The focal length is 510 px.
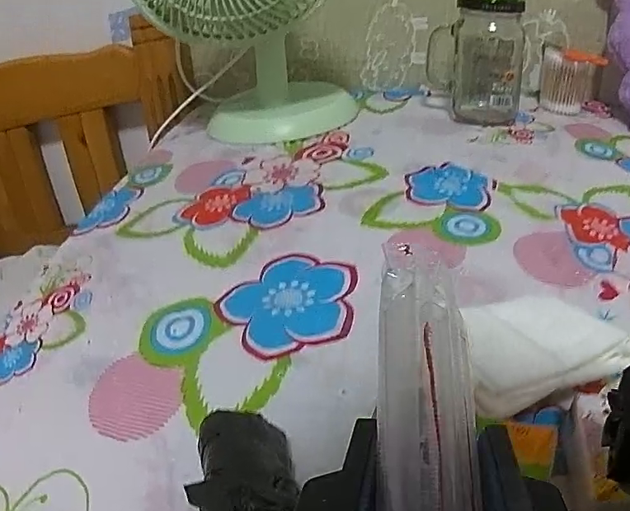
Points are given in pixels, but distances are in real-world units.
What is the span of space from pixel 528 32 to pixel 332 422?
0.57 meters

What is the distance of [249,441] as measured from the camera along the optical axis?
184 mm

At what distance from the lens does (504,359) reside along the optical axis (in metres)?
0.19

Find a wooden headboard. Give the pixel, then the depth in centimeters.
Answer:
(1, 149), 72.9 centimeters

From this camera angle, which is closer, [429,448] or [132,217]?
[429,448]

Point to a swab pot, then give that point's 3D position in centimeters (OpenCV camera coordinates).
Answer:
[563, 83], at (28.3, -21.2, 52.6)

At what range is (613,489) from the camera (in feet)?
0.48

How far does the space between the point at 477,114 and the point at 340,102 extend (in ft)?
0.49

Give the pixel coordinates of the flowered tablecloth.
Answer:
[289, 223]

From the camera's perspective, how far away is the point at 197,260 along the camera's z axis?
346 millimetres

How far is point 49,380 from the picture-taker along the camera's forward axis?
26.5 centimetres

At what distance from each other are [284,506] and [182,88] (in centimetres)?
61.0

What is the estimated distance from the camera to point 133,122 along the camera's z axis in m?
0.71

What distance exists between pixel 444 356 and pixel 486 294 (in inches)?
7.72

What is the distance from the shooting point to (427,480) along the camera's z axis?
0.09 metres

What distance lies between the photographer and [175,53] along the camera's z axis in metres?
0.62

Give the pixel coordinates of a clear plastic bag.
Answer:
(425, 355)

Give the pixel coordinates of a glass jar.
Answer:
(487, 67)

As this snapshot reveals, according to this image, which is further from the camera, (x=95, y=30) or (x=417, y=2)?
(x=95, y=30)

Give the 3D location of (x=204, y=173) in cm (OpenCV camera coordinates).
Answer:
(-10.6, -7.7, 47.0)

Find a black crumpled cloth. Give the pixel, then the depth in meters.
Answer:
[244,462], 0.171 meters

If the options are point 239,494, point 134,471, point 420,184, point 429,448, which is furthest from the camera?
point 420,184

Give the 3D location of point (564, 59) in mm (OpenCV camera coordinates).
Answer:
(271, -232, 499)
